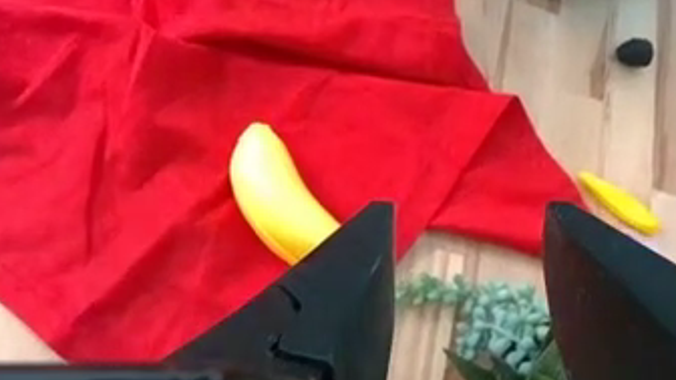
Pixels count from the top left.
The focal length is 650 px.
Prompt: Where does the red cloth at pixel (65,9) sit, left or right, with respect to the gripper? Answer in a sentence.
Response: To center on the red cloth at pixel (65,9), the arm must translate left.

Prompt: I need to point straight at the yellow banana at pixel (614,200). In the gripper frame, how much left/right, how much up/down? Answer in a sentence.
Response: The in-plane displacement from the gripper axis to the yellow banana at pixel (614,200) amounts to 12 centimeters to the right and 15 centimeters down.

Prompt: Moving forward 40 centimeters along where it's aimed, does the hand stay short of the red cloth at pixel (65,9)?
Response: No

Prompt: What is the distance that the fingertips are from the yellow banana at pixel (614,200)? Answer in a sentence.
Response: Measured at the fingertips, my distance to the yellow banana at pixel (614,200) is 36 centimeters.

